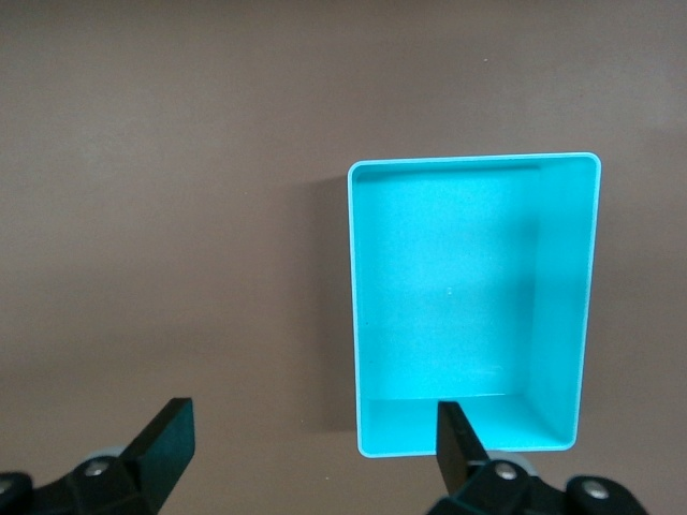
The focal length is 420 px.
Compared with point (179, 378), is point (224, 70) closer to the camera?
Yep
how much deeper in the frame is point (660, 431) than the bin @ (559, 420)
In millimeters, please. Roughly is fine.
100 mm
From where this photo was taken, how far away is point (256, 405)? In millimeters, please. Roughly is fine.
549 mm
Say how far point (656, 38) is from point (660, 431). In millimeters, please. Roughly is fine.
496 mm
